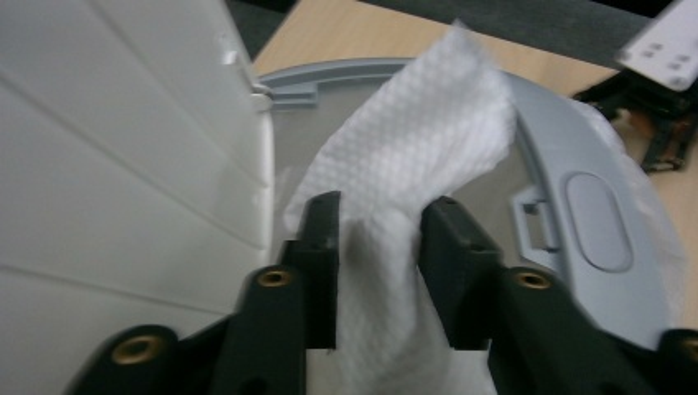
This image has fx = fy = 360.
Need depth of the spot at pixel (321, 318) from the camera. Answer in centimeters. Roughly 7.8 centimeters from the viewpoint.
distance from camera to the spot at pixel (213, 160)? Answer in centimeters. That's 14.3 centimeters.
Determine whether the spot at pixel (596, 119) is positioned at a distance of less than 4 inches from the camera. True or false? false
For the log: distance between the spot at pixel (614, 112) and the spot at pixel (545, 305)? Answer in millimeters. Close to 378 millimeters.
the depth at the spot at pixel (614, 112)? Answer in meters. Looks like 0.349 meters.
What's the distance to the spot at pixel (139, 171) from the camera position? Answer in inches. Estimated at 4.1 inches.
